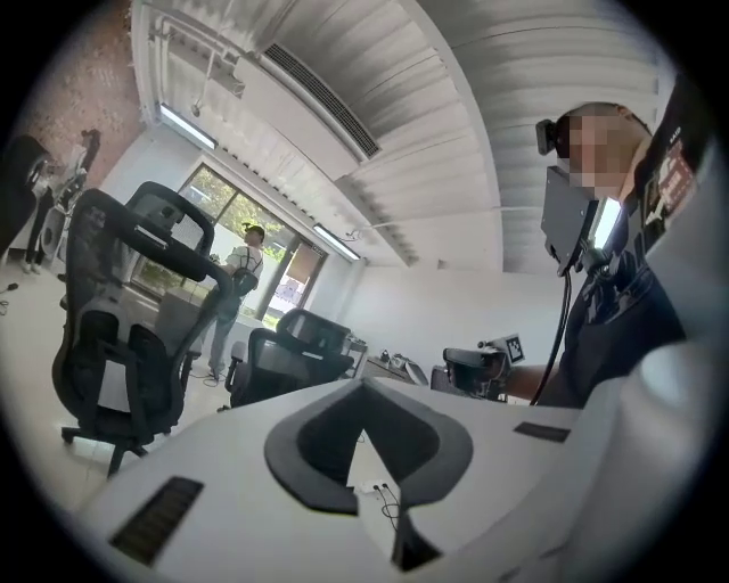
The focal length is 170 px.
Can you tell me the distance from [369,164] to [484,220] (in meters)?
2.118

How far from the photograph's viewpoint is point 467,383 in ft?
1.117

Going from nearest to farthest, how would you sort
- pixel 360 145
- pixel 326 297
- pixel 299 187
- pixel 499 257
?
pixel 360 145 → pixel 499 257 → pixel 299 187 → pixel 326 297

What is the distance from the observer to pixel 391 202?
3011 mm

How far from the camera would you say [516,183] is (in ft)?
5.405

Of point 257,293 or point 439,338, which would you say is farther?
point 257,293

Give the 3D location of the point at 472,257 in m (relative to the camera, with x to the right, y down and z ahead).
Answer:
(2.338, -0.725, 3.583)

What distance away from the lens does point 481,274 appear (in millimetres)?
3683

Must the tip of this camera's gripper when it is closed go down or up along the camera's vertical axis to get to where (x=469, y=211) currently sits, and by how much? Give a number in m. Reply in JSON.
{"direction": "up", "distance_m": 1.337}

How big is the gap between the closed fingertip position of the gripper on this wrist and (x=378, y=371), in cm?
340.6

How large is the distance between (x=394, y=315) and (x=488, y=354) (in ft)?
13.807

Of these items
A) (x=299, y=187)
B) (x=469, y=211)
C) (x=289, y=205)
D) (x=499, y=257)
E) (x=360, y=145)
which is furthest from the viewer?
(x=289, y=205)

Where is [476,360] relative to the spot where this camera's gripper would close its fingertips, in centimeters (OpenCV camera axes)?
(22.4, 10.3, 21.5)

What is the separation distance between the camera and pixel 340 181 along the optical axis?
280.9 centimetres

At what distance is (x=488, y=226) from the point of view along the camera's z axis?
2.572 meters

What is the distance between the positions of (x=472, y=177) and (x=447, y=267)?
2657 mm

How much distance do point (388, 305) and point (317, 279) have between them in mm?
2500

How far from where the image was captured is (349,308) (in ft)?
18.068

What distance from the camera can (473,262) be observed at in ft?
12.163

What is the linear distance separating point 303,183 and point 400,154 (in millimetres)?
2341

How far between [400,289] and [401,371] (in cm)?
238.3

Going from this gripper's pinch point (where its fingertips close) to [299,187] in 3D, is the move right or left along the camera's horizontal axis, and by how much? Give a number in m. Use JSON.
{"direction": "left", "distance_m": 1.664}

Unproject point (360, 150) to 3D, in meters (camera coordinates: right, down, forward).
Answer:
(-0.119, -1.669, 1.734)

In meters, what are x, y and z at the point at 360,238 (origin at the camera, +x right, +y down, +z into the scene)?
(-0.271, -1.403, 4.607)

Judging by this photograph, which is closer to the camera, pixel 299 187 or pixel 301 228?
pixel 299 187

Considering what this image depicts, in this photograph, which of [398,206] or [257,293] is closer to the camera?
[398,206]

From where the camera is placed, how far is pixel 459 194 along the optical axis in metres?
2.259
